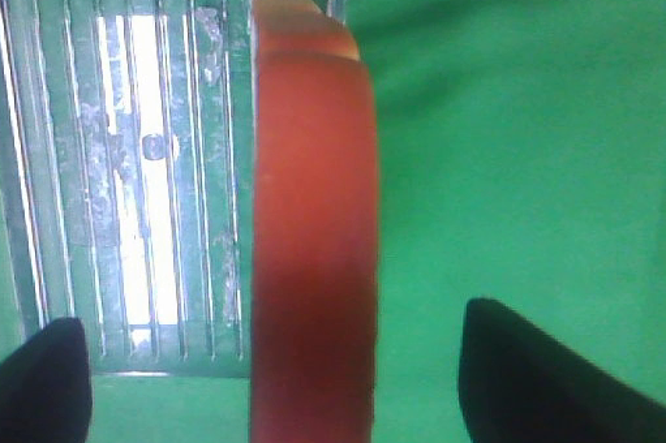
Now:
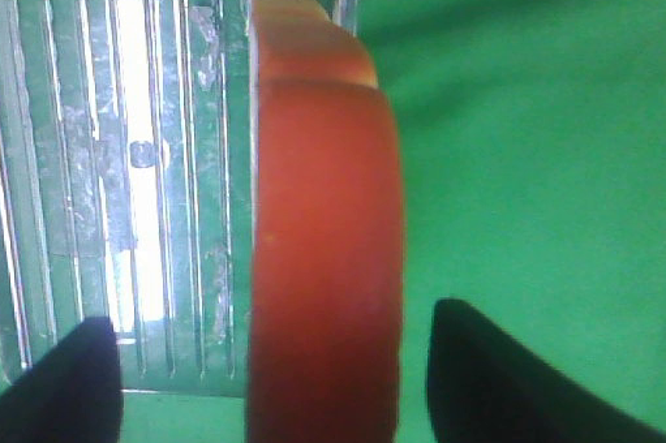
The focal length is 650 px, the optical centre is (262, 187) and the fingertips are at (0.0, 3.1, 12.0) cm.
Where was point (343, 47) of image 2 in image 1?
[331, 29]
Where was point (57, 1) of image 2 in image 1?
[75, 7]
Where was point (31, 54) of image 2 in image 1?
[52, 55]
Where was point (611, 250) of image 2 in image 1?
[594, 230]
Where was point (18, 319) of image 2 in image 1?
[40, 307]
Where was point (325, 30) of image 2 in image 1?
[316, 18]
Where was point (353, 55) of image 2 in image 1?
[340, 35]
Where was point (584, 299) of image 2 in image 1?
[569, 276]
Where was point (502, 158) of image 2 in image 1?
[489, 144]
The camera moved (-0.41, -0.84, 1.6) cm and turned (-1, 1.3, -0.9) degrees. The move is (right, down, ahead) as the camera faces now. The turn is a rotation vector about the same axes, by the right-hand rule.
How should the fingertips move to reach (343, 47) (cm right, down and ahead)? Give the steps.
Same point in image 1: (331, 29)
Lens distortion: small
Corrected for the turn = (331, 29) rotated by (1, -1.3, 0.9) degrees = (319, 18)
Parallax in y = 18 - 47 = -29 px
Pixels from centre = 18 - 187 = -169 px
Depth = (focal length * move down - pixels from centre * move ahead) / parallax = (650 * (-0.84) - (-169) * 1.6) / (-29) = (-546 - (-270.4)) / (-29) = -275.6 / (-29) = 9.5 cm
Right of the camera = (x - centre x) * depth / focal length = (343 - 262) * 9.5 / 650 = 1.2 cm
Down from the camera = (y - centre y) * depth / focal length = (47 - 187) * 9.5 / 650 = -2.0 cm
From the fingertips = (right, down, depth) - fingertips = (1.2, -2.0, 9.5) - (0.0, 3.1, 12.0) = (1.2, -5.1, -2.5) cm
Would closing now pinch that exact spot? no
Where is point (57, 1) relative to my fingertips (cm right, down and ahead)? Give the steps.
Same point in image 1: (75, 7)
Lens distortion: small
Corrected for the turn = (75, 7) rotated by (1, -1.3, 0.9) degrees = (61, -10)
Parallax in y = -10 - 1 = -11 px
Pixels from centre = -10 - 187 = -197 px
Depth = (focal length * move down - pixels from centre * move ahead) / parallax = (650 * (-0.84) - (-197) * 1.6) / (-11) = (-546 - (-315.2)) / (-11) = -230.8 / (-11) = 21.0 cm
Right of the camera: about -6.5 cm
Down from the camera: about -5.9 cm
From the fingertips = (right, down, depth) - fingertips = (-6.5, -5.9, 21.0) - (0.0, 3.1, 12.0) = (-6.5, -9.0, 9.0) cm
Would closing now pinch that exact spot? no
